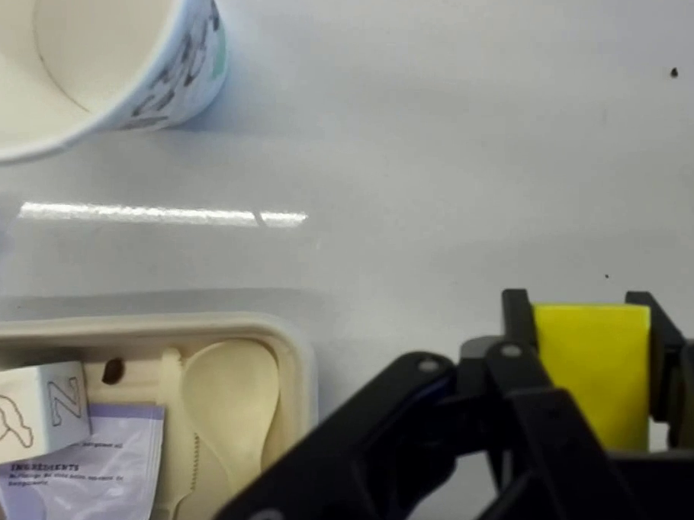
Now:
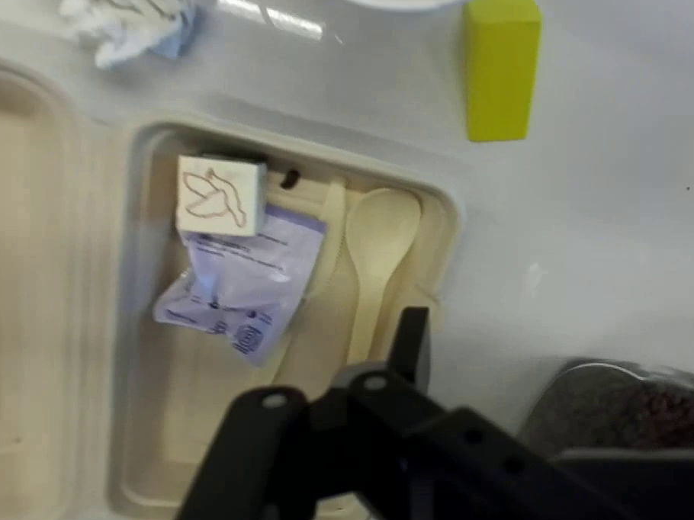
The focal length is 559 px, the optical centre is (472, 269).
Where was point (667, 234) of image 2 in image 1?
hidden
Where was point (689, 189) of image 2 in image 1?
[606, 272]
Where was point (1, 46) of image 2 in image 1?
out of view
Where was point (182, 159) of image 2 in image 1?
out of view
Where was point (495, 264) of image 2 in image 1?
hidden
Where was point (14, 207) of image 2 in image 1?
out of view
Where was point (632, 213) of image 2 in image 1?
hidden
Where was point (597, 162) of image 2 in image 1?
[487, 266]
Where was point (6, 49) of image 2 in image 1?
out of view
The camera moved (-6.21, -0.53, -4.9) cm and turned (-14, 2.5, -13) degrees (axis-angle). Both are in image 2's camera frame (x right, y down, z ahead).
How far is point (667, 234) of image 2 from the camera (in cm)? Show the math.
Same point in image 1: hidden, so can't triangulate
Estimated depth ≈ 31.9 cm
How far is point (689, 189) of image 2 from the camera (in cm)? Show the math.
Same point in image 1: (606, 272)
Lens distortion: small
With the camera's turn undone = (606, 272) rotated by (14, -2.5, 13) degrees = (595, 163)
Disparity in x = 595 - 689 = -94 px
Pixels from centre = 595 - 472 = 123 px
Depth = (focal length · move right - pixels from centre · move ahead) / disparity = (559 · (-6.21) - 123 · (-4.9)) / (-94) = (-3471.39 - (-602.7)) / (-94) = -2868.69 / (-94) = 30.5 cm
